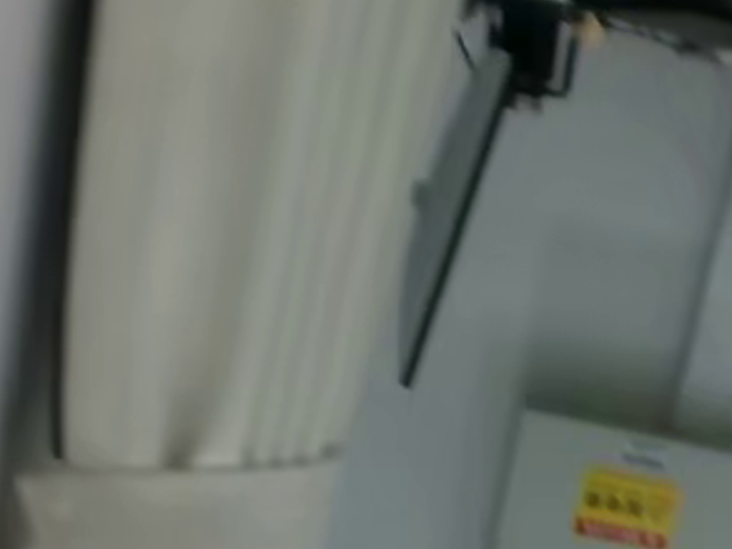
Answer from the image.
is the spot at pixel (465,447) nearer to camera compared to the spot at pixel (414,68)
no

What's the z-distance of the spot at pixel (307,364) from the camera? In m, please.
0.78 m

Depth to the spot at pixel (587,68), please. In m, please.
3.20 m

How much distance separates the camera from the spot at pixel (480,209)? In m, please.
3.25 m

